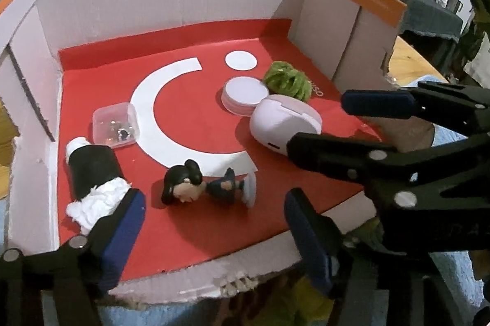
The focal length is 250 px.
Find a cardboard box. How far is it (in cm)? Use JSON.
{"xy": [345, 21], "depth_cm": 20.7}
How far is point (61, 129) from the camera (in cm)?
17.9
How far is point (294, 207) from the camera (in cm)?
9.5
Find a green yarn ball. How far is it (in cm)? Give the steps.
Pixel: (281, 78)
Opposite edges: (267, 71), (311, 92)
Span in pixels = sqrt((311 - 267)**2 + (92 - 71)**2) = 49 px
Physical span ~ 4.1 cm
Depth = focal length * physical span / span in pixels = 250 * 4.1 / 49 = 20.9 cm
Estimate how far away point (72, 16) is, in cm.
18.5
